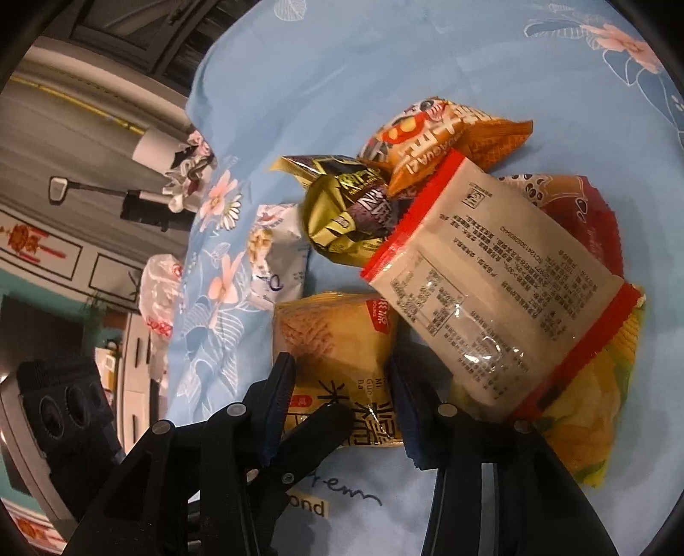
**Question:** Find the distance between the point at (x=364, y=329) and the camera. In mm, please. Number only.
**Answer:** 114

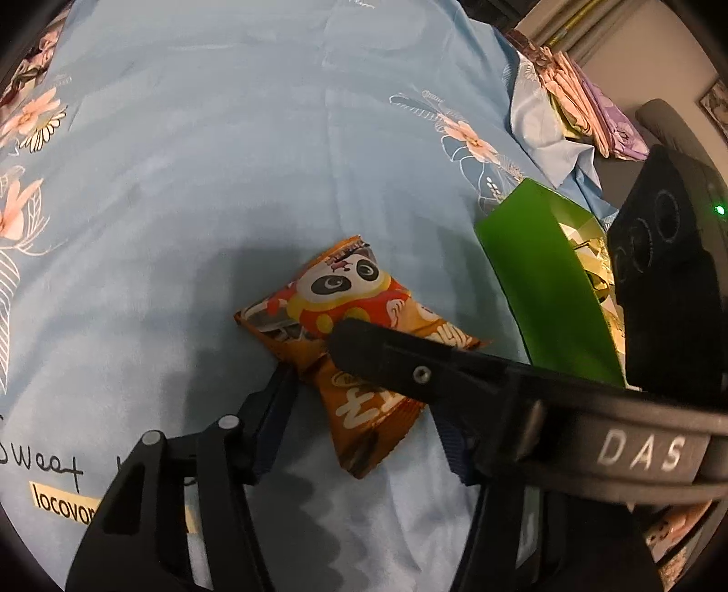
**Question:** Find the distance between the point at (x=556, y=324) and the camera. In mm, please. Number only.
**Answer:** 167

